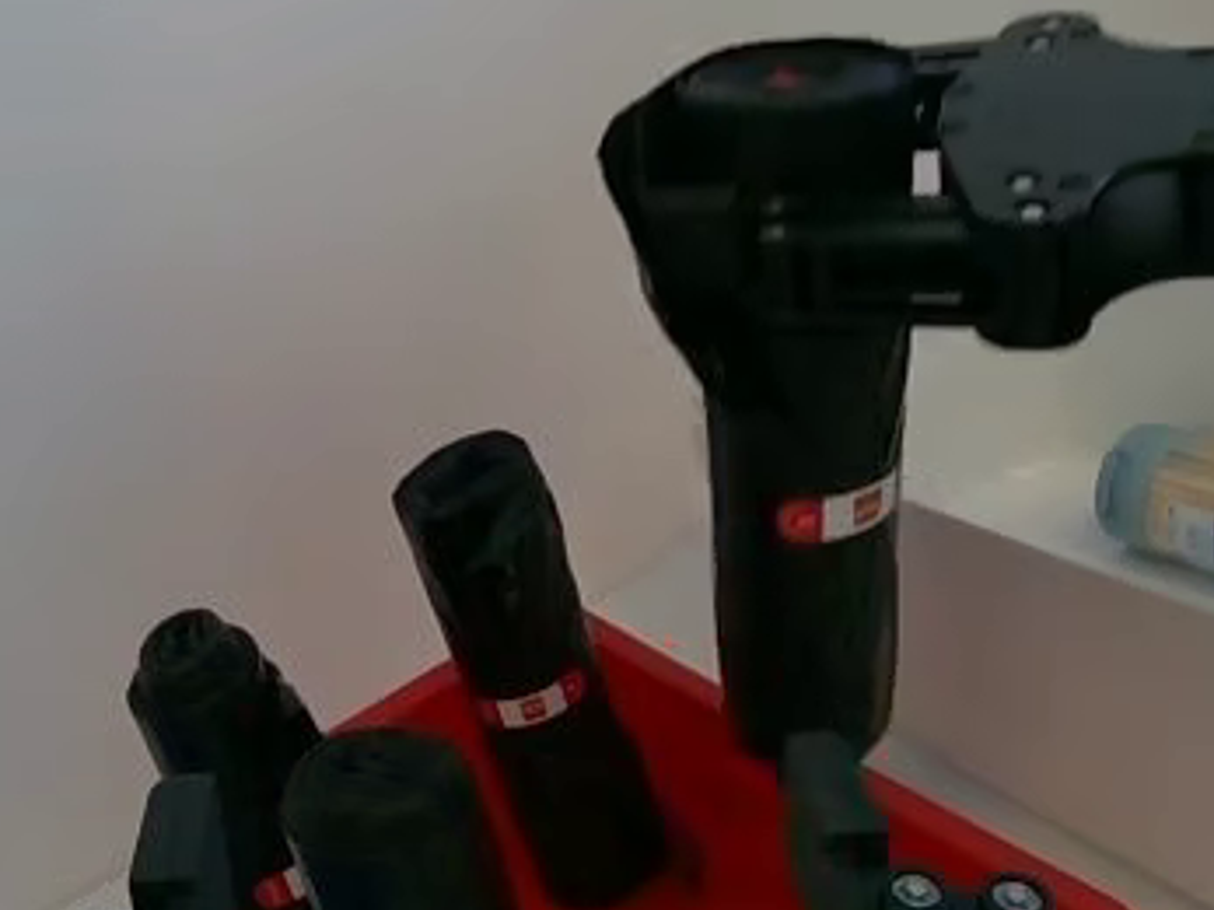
Question: Determine whether the black roll at (477, 509) is narrower than 8 centimetres.
Answer: yes

Question: How much length does the black roll at (477, 509) have, in centimetres?
Answer: 15.9 centimetres

Question: How far does the camera sit from the black roll at (477, 509), in centimetres?
Answer: 39.2 centimetres

